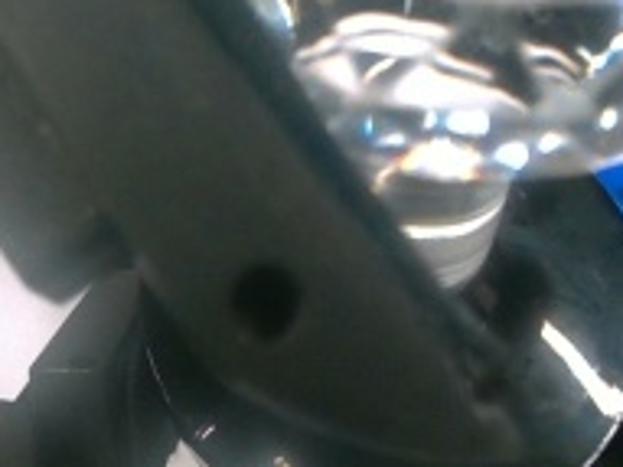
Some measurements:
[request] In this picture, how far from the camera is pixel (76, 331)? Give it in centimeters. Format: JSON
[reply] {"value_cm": 7.6}
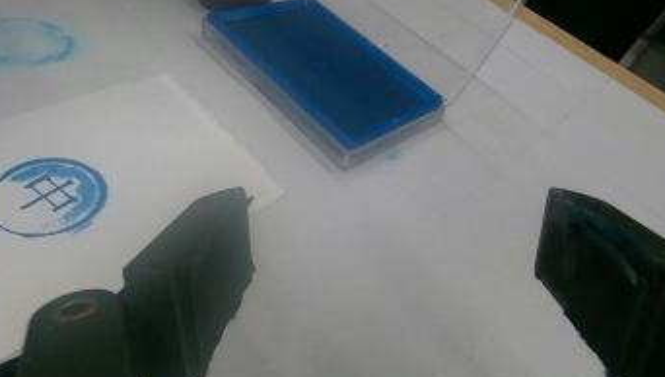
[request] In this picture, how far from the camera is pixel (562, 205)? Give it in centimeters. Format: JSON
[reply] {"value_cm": 8.7}
